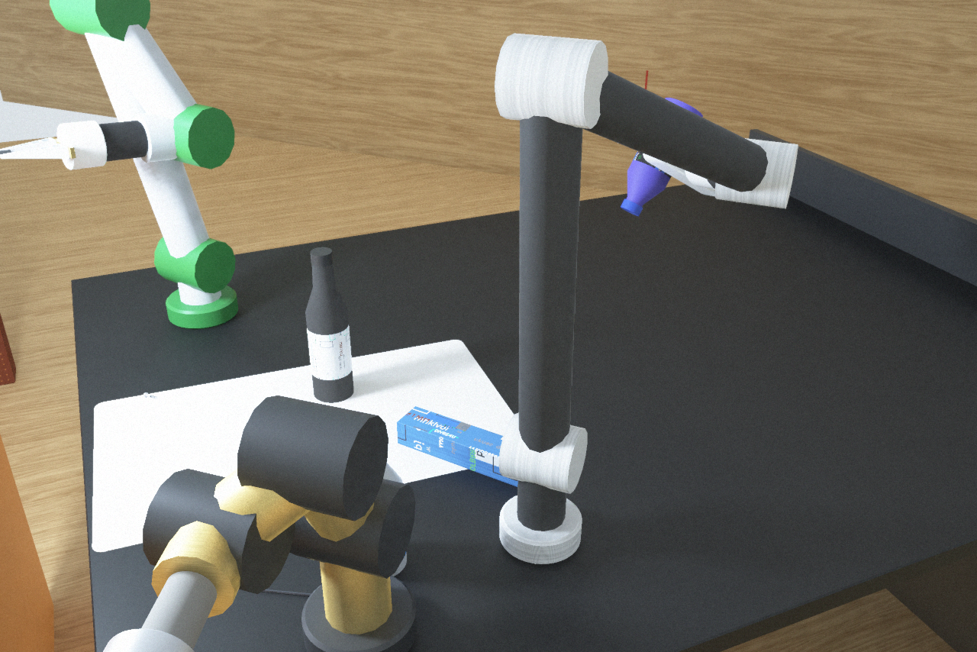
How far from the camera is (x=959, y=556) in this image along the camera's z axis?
1.078m

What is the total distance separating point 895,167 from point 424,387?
315.6 cm

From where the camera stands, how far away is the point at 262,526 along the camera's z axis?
2.478ft

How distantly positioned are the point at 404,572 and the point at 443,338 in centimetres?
54.2

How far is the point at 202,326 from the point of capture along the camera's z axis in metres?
1.511

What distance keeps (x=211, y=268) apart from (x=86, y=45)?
451.5 cm

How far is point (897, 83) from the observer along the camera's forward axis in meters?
3.665

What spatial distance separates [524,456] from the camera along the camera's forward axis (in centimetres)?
97.9

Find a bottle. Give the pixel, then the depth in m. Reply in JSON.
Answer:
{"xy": [328, 333], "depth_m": 1.265}

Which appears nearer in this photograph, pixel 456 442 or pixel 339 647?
pixel 339 647

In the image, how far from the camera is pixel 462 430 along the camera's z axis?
3.930 feet

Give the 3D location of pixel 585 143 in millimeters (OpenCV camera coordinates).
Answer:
(466, -883, 4312)

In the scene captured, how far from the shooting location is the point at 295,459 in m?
0.725

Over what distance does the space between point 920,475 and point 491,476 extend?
22.35 inches

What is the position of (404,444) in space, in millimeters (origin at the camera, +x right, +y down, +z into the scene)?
(-115, 163, 1227)

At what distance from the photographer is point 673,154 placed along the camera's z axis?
90.4cm

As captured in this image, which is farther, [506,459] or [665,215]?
[665,215]

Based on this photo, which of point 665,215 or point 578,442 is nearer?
point 578,442

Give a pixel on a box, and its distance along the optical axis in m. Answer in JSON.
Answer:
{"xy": [453, 441], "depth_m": 1.177}
